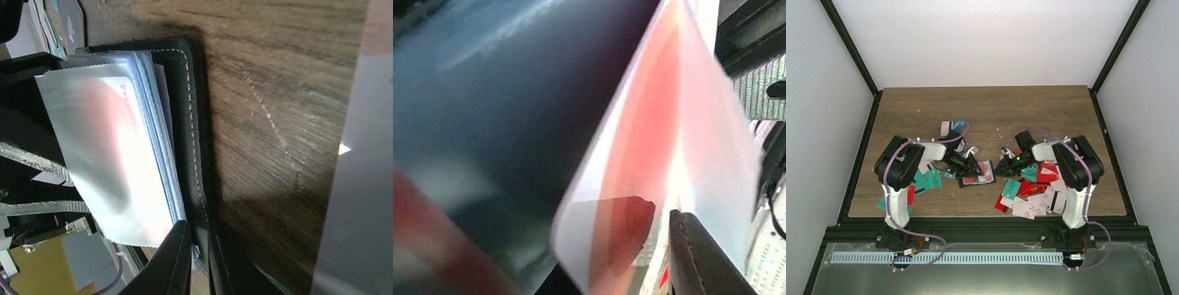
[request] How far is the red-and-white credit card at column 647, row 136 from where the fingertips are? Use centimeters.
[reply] 3.1 cm
